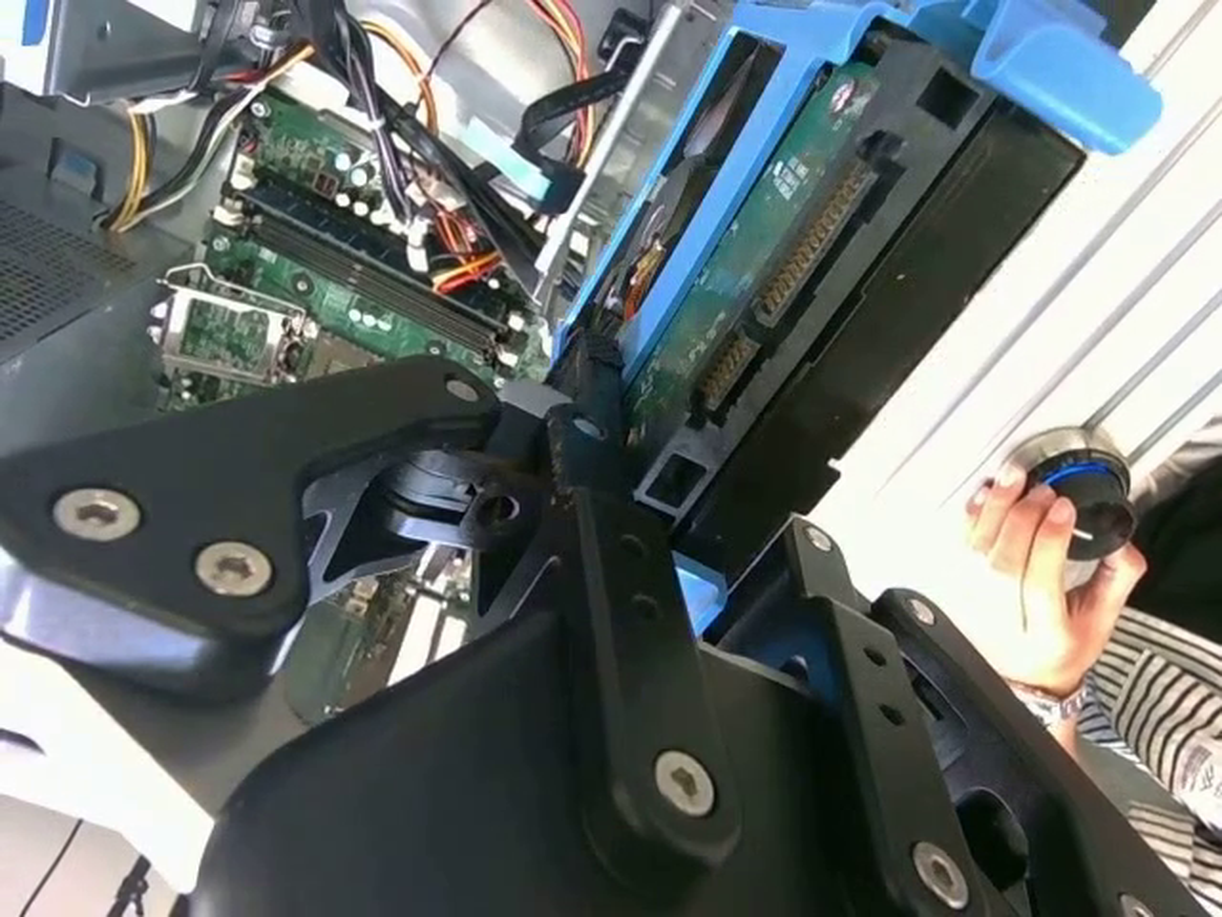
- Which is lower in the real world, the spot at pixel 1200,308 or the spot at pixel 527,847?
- the spot at pixel 1200,308
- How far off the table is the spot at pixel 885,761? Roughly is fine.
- 34 cm
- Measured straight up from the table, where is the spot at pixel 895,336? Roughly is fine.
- 29 cm
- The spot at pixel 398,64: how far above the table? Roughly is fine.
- 0 cm
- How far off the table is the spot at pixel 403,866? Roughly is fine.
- 36 cm
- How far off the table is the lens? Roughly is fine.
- 39 cm
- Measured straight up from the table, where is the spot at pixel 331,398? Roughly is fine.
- 31 cm
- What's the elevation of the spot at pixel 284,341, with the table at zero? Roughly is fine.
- 2 cm
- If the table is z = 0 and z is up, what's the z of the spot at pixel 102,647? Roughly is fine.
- 35 cm
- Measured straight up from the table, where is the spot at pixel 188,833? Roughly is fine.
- 36 cm
